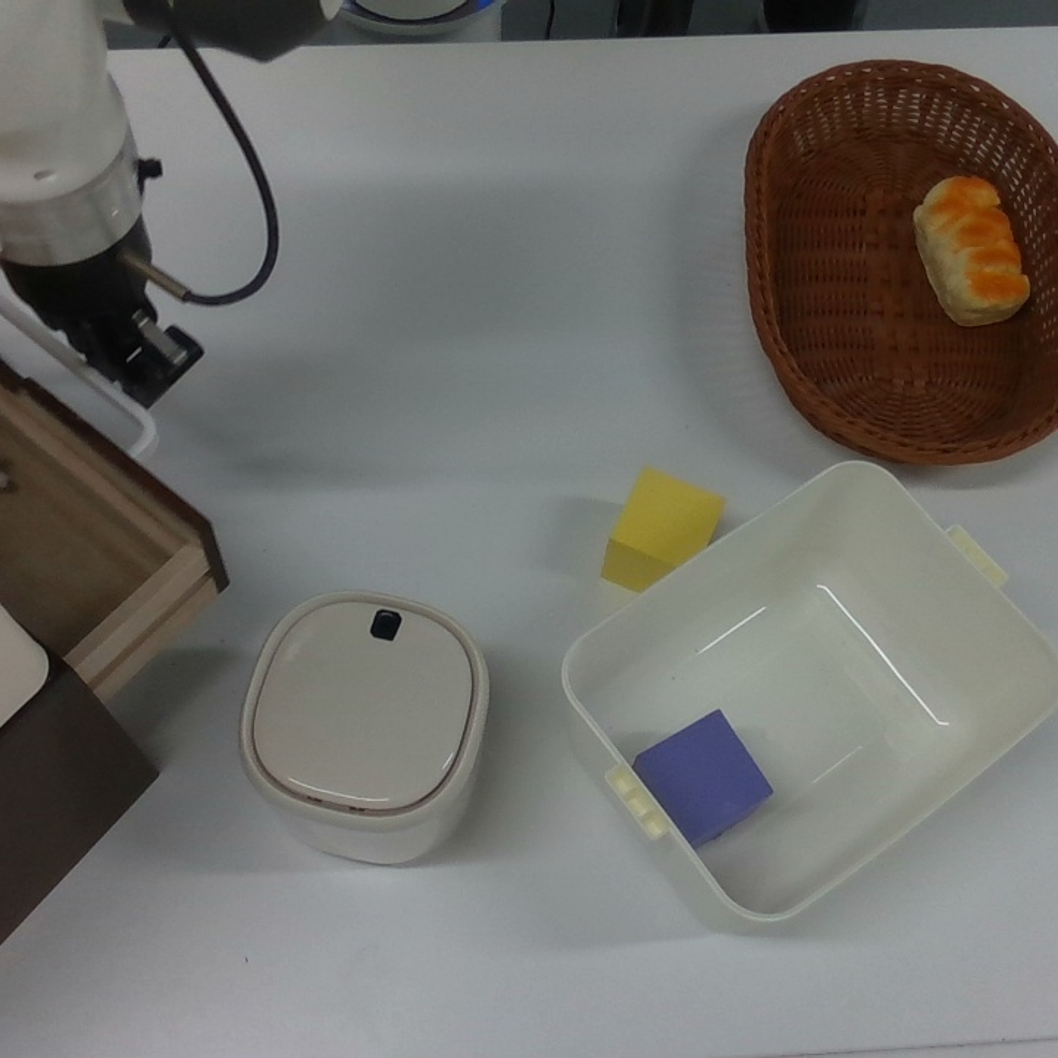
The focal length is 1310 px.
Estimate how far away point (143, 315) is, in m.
0.694
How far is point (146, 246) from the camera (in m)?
0.667
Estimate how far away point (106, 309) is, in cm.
66.7
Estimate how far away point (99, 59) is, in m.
0.543
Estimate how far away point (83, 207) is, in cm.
58.8
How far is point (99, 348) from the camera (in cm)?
72.0
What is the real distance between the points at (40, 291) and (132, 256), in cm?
4.8
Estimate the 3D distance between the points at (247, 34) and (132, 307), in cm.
17.3
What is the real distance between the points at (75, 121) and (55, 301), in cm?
12.7
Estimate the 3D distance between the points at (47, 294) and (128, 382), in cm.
11.0
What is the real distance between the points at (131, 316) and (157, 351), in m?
0.026
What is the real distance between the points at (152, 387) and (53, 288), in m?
0.097
